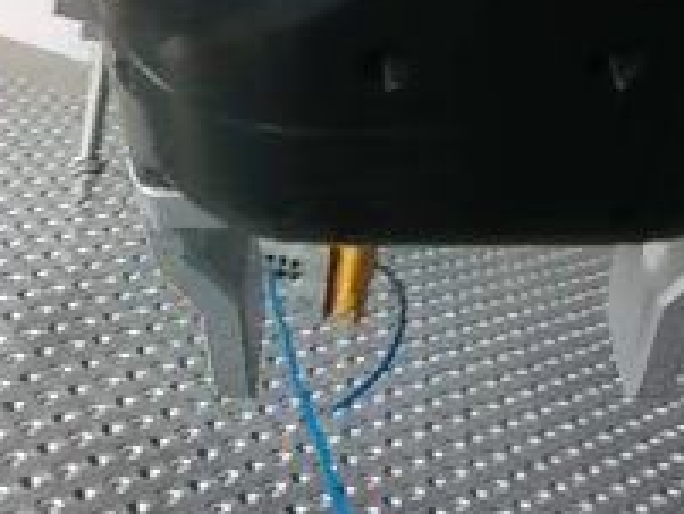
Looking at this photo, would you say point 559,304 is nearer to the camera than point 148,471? No
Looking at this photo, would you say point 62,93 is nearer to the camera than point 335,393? No
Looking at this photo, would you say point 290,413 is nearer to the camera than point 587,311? Yes
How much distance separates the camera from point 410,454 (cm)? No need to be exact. 46 centimeters
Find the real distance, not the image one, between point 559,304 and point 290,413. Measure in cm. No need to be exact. 23 centimeters
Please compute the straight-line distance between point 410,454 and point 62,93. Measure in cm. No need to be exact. 37 centimeters
